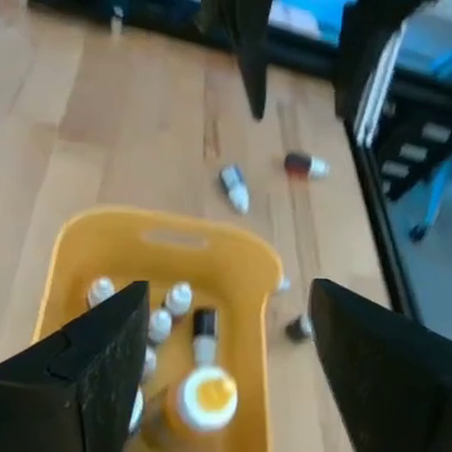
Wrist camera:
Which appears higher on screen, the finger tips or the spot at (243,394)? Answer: the finger tips
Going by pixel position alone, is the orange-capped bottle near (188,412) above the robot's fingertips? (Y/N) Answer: N
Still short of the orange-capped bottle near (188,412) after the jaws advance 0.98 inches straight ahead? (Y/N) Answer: Y
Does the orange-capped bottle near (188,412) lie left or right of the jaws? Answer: left
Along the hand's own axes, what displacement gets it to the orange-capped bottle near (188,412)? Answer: left by 0.5 inches, down by 3.5 inches, forward by 2.0 inches
